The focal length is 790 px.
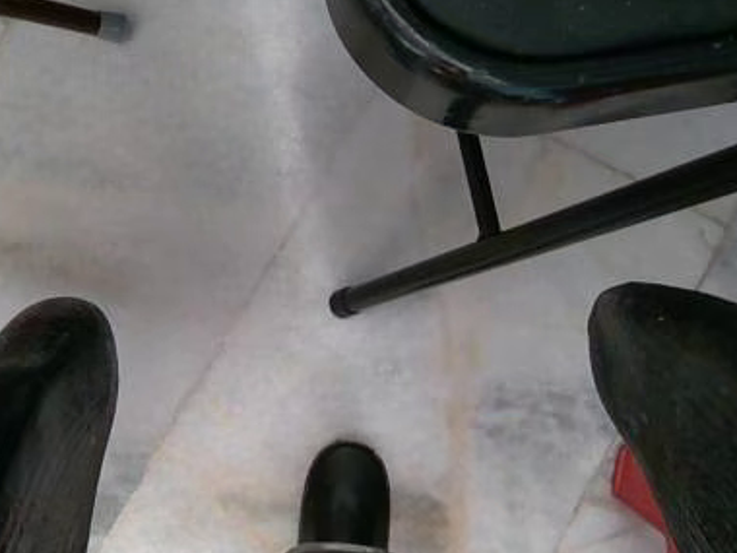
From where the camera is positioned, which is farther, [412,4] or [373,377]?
[373,377]

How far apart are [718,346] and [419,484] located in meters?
0.594

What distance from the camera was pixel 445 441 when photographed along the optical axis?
2.159ft

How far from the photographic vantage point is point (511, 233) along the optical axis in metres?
0.485

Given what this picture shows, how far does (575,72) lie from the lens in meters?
0.262

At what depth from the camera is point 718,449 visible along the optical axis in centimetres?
8.1

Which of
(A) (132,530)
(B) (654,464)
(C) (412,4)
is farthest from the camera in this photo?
(A) (132,530)

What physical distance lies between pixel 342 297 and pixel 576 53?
408mm

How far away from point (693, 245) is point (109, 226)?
496mm

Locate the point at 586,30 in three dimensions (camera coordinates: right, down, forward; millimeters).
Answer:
(70, -80, 263)

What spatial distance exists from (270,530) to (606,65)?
1.627 ft

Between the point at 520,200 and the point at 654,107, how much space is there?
395 mm

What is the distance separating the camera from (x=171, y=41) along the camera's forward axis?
687mm

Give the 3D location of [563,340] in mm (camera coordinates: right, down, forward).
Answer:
(158, 53, 672)

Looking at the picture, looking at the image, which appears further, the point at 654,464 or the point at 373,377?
the point at 373,377

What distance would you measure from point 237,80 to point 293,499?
0.364 m

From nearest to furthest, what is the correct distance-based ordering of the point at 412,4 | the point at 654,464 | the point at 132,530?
the point at 654,464 → the point at 412,4 → the point at 132,530

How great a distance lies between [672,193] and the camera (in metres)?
0.416

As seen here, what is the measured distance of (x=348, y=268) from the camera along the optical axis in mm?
669

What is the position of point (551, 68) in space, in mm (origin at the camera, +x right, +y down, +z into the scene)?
(59, -67, 262)

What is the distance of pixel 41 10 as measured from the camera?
0.619 m

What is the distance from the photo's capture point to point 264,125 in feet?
2.234

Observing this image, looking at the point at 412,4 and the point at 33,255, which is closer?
the point at 412,4
